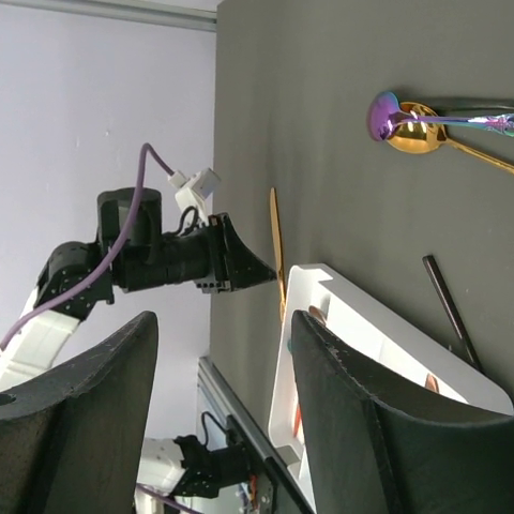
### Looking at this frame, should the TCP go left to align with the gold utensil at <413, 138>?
no

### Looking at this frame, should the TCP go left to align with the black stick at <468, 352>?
no

